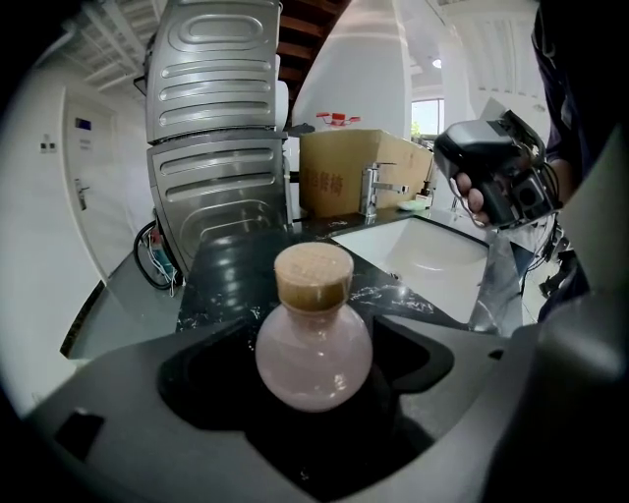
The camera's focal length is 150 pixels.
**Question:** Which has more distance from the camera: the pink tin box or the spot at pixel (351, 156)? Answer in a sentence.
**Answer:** I can't see the pink tin box here.

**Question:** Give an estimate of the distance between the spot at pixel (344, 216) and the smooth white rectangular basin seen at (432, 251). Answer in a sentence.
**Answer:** The real-world distance between the spot at pixel (344, 216) and the smooth white rectangular basin seen at (432, 251) is approximately 327 mm.

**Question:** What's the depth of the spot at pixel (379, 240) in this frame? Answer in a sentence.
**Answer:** The spot at pixel (379, 240) appears at a camera distance of 456 mm.

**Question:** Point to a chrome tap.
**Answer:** (371, 192)

